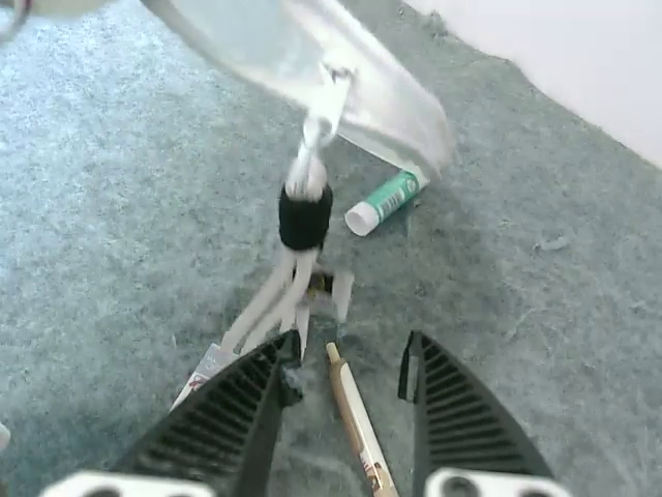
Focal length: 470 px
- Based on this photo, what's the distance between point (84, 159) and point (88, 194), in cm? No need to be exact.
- approximately 3 cm
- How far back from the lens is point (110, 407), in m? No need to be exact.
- approximately 0.23 m
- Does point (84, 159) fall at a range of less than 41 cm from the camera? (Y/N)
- Y
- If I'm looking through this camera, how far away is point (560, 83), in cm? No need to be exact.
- approximately 39 cm
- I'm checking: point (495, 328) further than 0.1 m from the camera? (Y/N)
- Y
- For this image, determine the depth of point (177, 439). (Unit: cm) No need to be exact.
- approximately 8 cm
